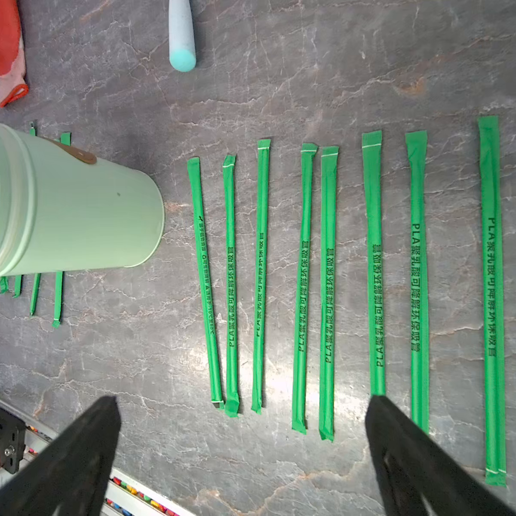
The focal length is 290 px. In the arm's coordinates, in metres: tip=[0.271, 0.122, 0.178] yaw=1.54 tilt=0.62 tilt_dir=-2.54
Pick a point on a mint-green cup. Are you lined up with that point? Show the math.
Mint-green cup: pixel (32, 212)
Spot straight below the gripper: (317, 318)
Gap right in the picture ≈ -0.164 m
Gap up in the picture ≈ 0.076 m
Picture right, in the arm's axes = (cos(yaw), sin(yaw)) = (cos(1.54), sin(1.54)) = (0.031, 1.000)
Picture up, in the arm's axes = (-sin(yaw), cos(yaw)) = (-1.000, 0.031)
Move = gap right * picture right + gap up * picture up = -0.164 * (0.031, 1.000) + 0.076 * (-1.000, 0.031) = (-0.081, -0.162) m
Goal = tip + move = (0.271, 0.122) + (-0.081, -0.162) = (0.190, -0.040) m
Length of the move = sqrt((-0.081)^2 + (-0.162)^2) = 0.181 m
Lined up (within 0.02 m)? 0.181 >= 0.02, so no
